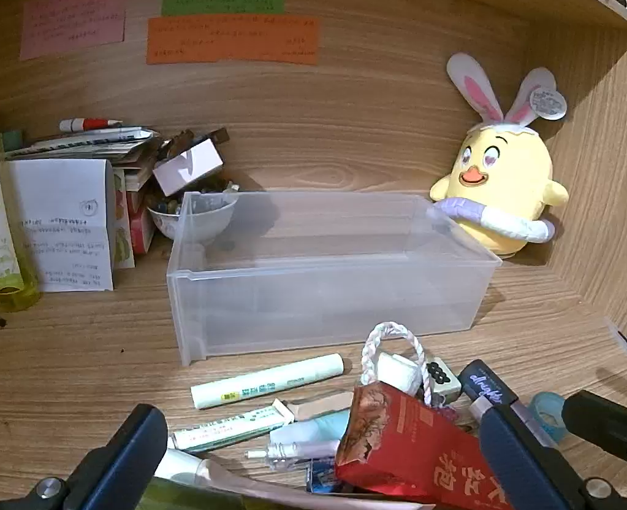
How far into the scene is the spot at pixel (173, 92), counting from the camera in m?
0.409

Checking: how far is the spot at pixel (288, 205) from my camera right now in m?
0.389

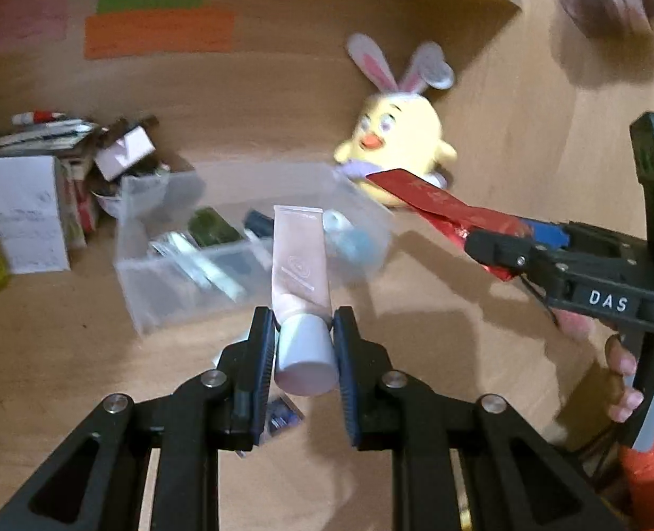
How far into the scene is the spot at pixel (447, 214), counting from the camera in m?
0.196

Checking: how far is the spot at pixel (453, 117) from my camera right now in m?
0.454

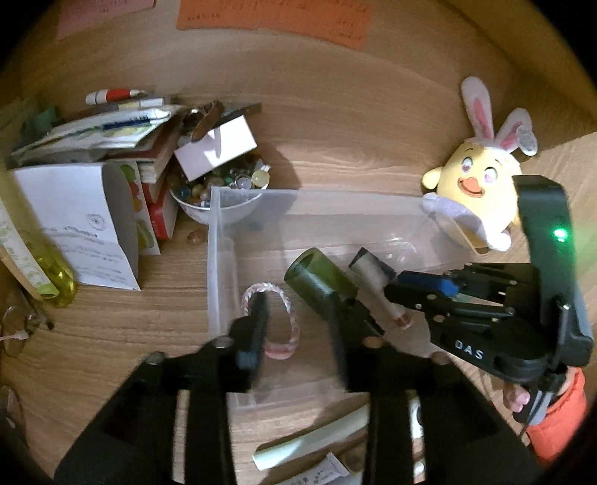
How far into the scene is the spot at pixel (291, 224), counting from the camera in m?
0.220

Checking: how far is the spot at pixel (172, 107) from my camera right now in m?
0.144

